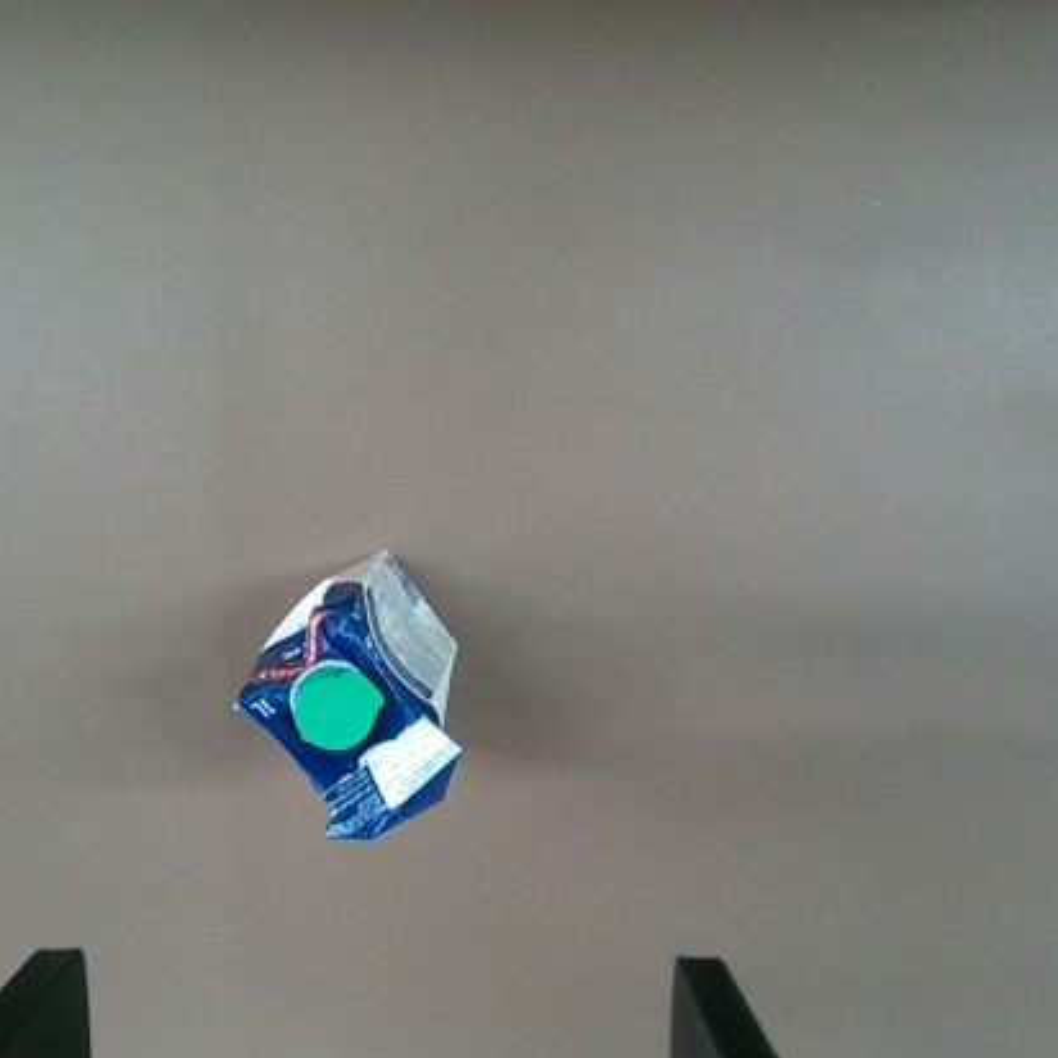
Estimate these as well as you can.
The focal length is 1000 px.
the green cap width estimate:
3.3 centimeters
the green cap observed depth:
37.7 centimeters
